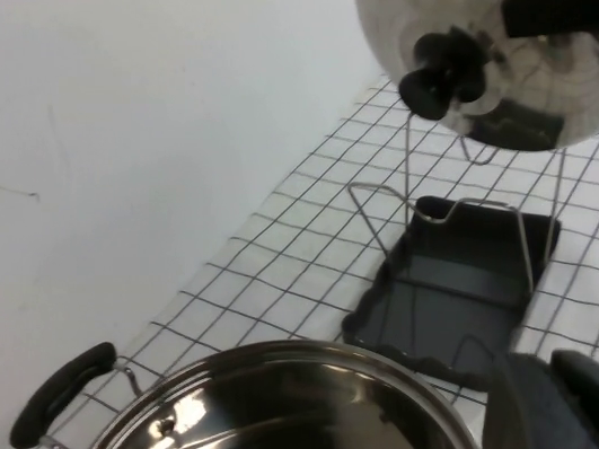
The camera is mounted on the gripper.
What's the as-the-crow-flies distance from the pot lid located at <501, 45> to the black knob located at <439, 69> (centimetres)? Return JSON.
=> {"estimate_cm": 3.7}
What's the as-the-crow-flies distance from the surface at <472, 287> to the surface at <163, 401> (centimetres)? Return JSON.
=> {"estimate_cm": 33.1}
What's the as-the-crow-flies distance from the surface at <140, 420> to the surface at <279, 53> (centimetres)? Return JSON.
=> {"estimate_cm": 44.0}
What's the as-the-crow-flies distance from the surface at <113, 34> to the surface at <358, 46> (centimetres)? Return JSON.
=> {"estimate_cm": 42.0}
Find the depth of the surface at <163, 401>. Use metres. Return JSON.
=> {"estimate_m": 0.425}
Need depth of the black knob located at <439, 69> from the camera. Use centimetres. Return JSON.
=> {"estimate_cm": 39.8}
